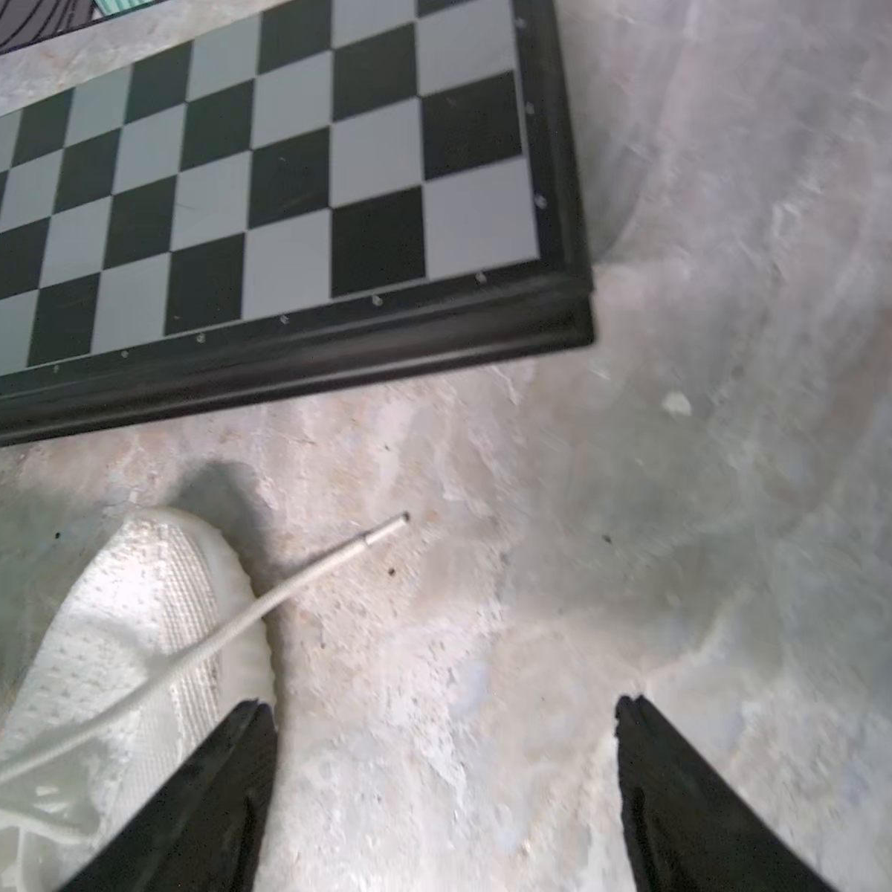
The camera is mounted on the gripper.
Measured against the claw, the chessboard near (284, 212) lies left.
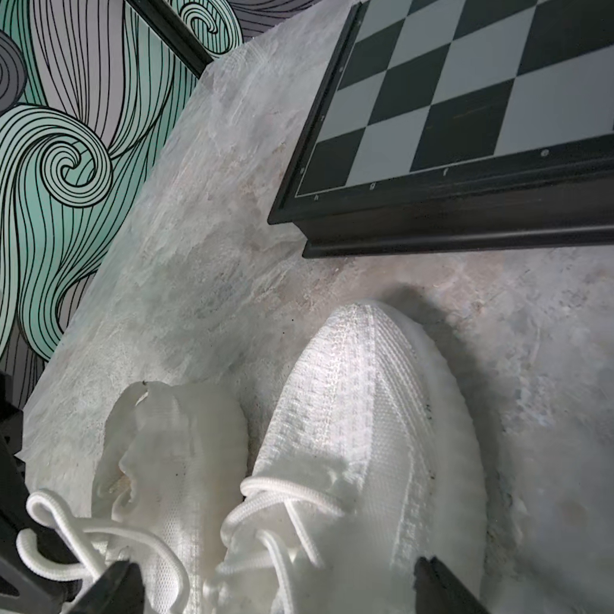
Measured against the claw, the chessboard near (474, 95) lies right.
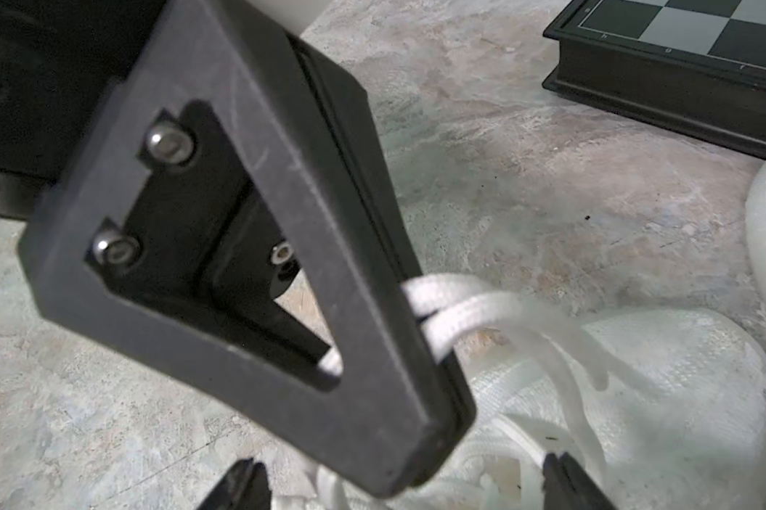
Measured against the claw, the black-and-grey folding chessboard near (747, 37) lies right.
